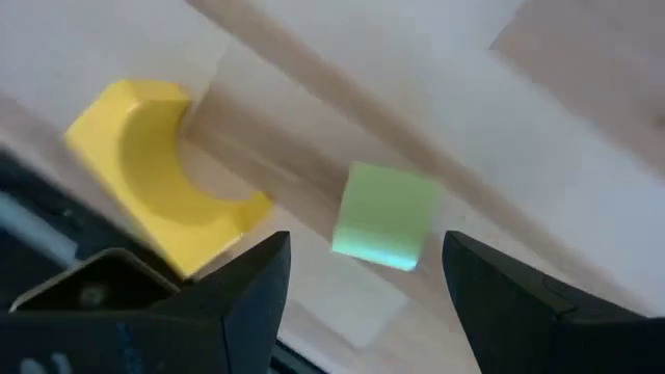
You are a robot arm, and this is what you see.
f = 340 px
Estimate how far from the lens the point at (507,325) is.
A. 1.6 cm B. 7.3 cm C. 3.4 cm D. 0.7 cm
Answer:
B. 7.3 cm
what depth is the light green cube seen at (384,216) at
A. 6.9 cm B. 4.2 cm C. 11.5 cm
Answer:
C. 11.5 cm
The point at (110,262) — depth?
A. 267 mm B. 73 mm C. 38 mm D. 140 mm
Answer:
D. 140 mm
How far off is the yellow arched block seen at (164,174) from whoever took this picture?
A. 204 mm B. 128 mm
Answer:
B. 128 mm
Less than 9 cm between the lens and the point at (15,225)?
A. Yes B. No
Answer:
B. No
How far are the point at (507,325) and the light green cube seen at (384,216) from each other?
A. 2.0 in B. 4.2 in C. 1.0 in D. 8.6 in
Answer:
A. 2.0 in
